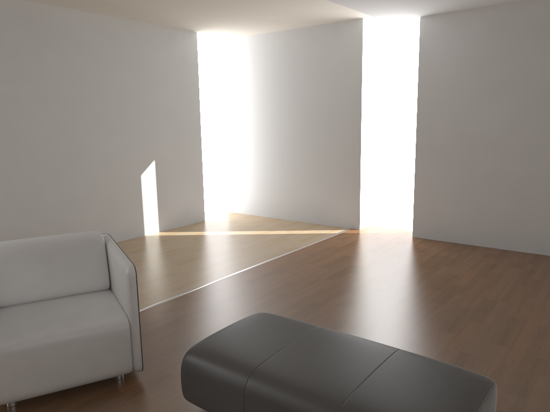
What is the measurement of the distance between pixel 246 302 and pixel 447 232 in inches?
111

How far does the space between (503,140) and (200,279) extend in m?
3.40

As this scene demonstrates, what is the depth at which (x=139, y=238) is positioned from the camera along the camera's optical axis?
5.87m

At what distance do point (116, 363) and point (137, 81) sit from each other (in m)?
4.04

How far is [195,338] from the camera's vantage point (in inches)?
123

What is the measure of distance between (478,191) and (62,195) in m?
4.48

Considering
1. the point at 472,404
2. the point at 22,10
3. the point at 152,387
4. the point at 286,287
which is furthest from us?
the point at 22,10

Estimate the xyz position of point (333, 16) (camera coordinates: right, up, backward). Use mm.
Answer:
(680, 2216, -5559)

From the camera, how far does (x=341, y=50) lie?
5.91 meters

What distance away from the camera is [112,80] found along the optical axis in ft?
17.9

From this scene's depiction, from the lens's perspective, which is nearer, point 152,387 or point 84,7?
point 152,387

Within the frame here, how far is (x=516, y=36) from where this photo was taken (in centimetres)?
474

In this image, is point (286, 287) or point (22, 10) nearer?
point (286, 287)

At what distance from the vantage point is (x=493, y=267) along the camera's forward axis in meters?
4.49

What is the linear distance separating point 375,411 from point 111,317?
4.85 ft

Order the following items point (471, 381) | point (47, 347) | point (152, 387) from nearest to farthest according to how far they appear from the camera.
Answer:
point (471, 381), point (47, 347), point (152, 387)

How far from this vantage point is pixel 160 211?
617cm

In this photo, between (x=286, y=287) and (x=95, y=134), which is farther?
(x=95, y=134)

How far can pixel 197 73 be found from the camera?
646cm

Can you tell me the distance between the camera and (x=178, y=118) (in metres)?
6.26

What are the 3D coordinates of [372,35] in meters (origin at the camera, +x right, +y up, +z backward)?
(1.21, 2.12, -5.91)

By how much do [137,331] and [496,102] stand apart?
4231 millimetres

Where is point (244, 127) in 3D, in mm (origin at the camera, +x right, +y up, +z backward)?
(-449, 1155, -7040)
